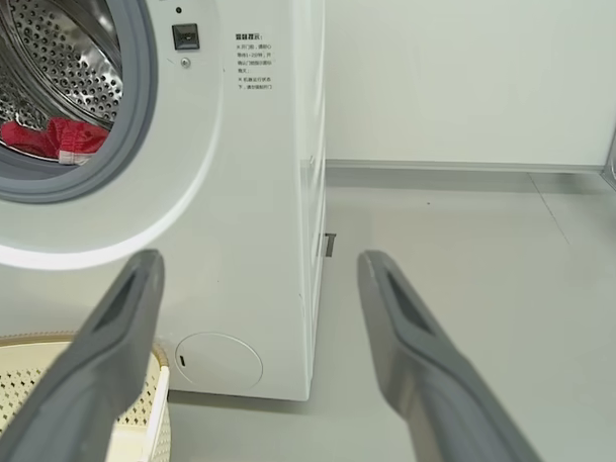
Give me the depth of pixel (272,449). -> Roughly 57.5 cm.
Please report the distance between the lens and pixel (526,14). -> Roughly 88.5 cm.
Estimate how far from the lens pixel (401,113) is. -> Roughly 100.8 cm.
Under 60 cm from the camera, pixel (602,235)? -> Nope.
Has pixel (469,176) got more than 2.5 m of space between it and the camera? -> Nope.
